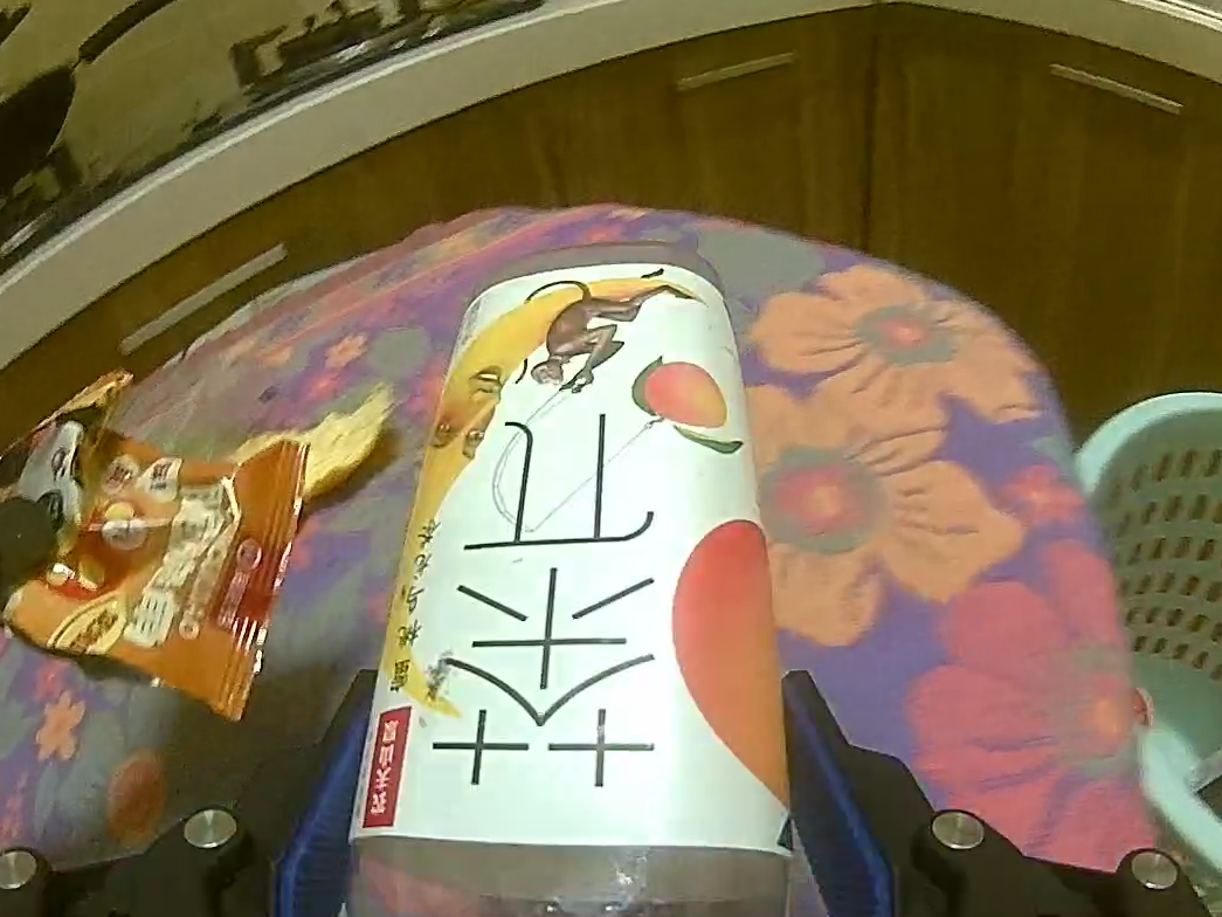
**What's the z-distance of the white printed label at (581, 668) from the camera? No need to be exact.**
9 centimetres

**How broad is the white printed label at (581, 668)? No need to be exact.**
5 centimetres

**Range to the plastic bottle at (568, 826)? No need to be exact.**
8 centimetres

